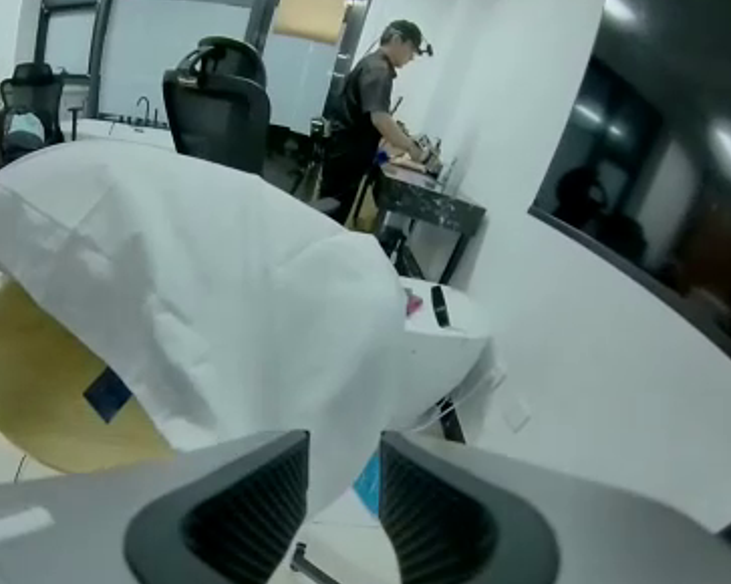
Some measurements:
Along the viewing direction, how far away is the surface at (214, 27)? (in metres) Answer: 1.97 m
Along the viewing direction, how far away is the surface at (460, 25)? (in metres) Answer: 1.67 m
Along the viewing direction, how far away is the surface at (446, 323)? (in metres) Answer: 1.05 m
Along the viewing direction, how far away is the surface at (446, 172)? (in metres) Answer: 1.79 m
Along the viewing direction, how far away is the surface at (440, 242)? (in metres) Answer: 1.72 m
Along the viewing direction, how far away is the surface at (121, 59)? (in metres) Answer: 1.95 m
